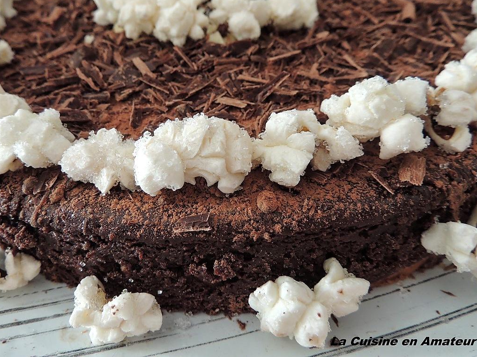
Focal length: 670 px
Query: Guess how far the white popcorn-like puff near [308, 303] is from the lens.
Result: 0.227 metres
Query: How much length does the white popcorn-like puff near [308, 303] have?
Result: 0.039 metres
